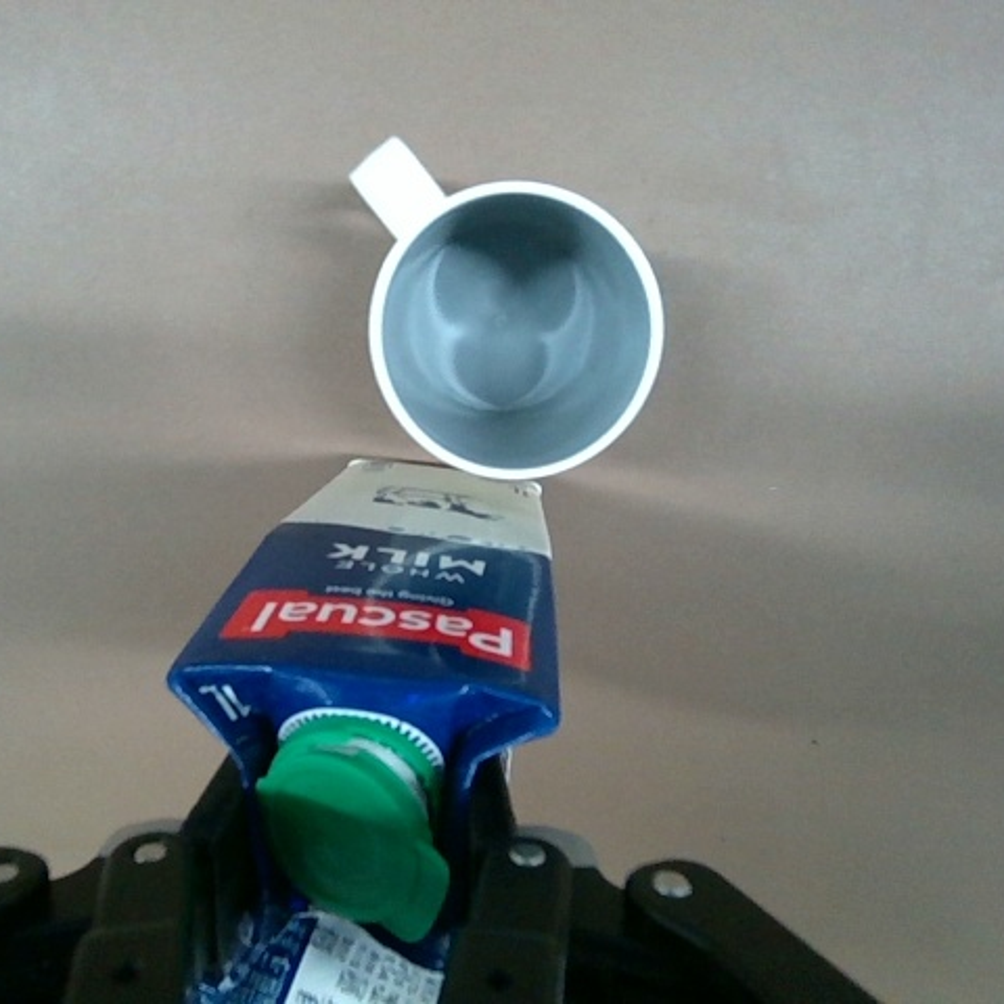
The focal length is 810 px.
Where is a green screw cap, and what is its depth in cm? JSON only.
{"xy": [350, 789], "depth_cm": 12.4}
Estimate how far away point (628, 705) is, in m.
0.361
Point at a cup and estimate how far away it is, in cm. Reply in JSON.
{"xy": [517, 304], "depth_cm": 31.2}
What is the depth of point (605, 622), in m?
0.350
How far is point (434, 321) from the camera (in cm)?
31.6
